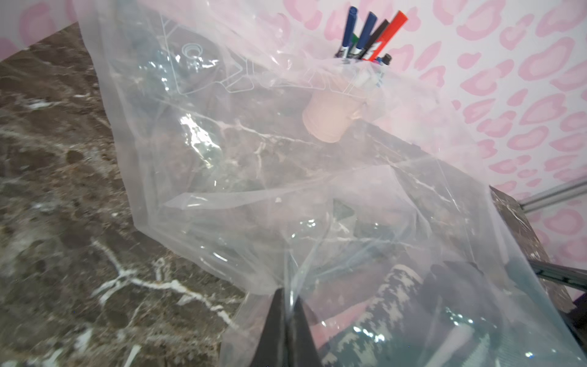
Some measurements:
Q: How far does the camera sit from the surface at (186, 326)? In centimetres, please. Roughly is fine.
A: about 19 centimetres
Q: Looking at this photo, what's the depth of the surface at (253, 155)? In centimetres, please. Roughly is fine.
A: about 32 centimetres
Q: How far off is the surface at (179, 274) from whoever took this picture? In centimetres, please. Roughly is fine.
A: about 21 centimetres
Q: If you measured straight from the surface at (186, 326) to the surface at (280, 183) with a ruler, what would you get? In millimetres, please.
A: about 195 millimetres
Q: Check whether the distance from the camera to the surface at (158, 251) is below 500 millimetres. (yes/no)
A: yes
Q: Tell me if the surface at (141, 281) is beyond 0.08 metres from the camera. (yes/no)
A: yes
